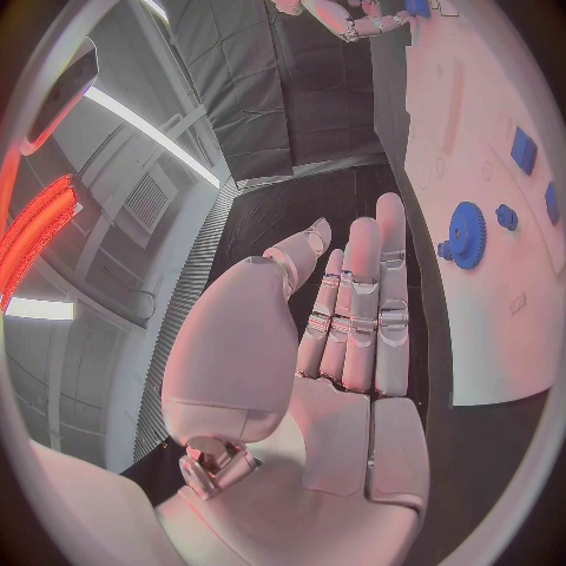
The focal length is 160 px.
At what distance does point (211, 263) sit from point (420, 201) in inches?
51.01

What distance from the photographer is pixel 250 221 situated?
1.185 metres

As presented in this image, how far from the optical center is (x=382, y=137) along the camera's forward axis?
1.369 ft

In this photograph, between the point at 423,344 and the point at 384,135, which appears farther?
the point at 423,344

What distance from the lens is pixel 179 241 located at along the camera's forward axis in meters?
1.531

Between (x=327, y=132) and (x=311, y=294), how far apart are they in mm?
916

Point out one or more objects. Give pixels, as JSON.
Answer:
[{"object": "blue gear", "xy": [466, 234]}]

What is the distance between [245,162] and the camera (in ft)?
3.875

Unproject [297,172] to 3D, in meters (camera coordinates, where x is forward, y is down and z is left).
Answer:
(1.215, -0.738, -0.095)

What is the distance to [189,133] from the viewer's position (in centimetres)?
176.5

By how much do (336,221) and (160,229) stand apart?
6.664 ft

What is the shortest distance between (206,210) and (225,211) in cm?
40.2

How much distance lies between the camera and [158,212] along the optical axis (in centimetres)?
149.5

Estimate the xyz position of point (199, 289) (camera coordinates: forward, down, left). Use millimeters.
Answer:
(1132, 36, 664)

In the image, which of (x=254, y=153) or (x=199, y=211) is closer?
(x=254, y=153)

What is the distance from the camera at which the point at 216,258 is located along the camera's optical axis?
1.178 m

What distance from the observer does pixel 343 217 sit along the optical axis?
852 millimetres

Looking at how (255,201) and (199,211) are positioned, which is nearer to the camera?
(255,201)
